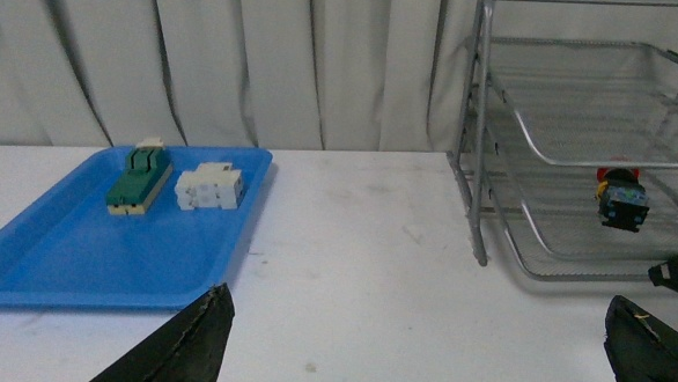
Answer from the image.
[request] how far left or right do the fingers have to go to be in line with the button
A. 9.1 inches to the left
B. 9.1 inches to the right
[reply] B. 9.1 inches to the right
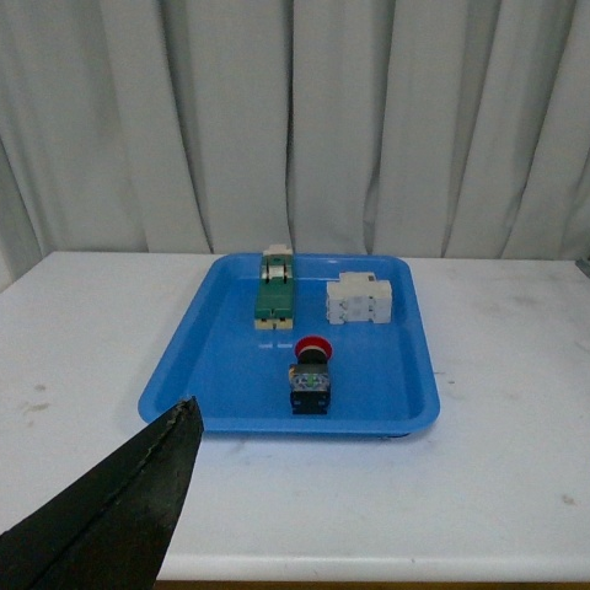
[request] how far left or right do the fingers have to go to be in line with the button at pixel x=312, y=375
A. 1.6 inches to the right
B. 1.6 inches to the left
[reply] B. 1.6 inches to the left
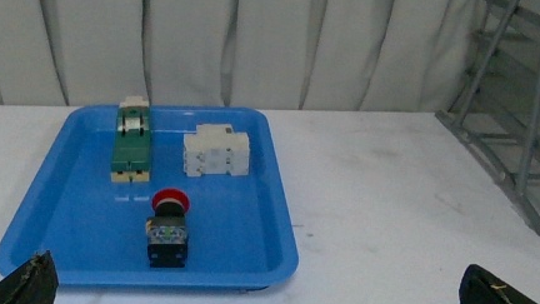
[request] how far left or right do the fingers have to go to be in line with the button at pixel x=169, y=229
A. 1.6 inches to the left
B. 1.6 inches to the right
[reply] A. 1.6 inches to the left
